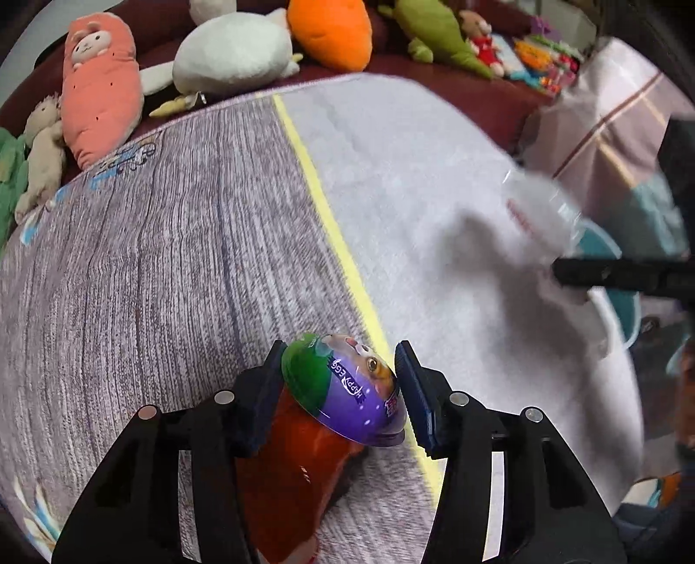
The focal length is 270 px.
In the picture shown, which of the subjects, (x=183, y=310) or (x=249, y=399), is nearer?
(x=249, y=399)

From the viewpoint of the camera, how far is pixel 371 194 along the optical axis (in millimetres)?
220

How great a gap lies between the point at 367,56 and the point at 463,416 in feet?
2.772

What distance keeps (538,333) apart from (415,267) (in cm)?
11.6

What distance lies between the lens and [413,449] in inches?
5.24

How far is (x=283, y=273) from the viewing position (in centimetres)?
18.8

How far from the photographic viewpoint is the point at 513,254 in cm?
19.7

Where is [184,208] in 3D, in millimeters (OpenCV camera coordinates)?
(-148, -70, 216)

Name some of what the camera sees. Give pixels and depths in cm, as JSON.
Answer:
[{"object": "toy egg", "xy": [348, 392], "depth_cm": 9.9}]

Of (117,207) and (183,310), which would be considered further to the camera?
(117,207)

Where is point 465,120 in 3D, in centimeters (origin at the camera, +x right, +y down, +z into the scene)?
(18.2, -23.6, 30.4)

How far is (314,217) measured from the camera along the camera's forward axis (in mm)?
210

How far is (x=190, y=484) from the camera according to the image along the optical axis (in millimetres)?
114

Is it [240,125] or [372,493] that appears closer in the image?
[372,493]

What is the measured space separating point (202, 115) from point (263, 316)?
33.0cm

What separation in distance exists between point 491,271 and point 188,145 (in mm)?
356

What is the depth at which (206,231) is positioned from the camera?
20.4 centimetres

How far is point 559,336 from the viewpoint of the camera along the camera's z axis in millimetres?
163
